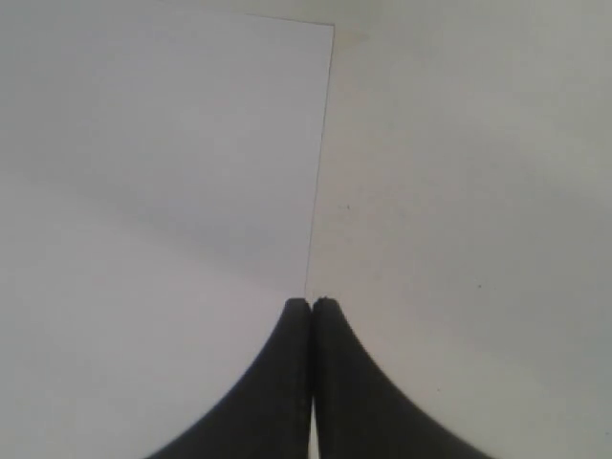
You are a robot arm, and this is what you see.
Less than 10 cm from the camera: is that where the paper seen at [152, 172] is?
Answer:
no
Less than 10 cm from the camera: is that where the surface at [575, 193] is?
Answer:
no
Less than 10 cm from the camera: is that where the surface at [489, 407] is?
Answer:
no
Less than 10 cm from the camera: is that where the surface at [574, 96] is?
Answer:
no
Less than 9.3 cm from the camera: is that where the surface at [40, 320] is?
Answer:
no
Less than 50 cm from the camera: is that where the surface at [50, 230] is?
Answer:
yes
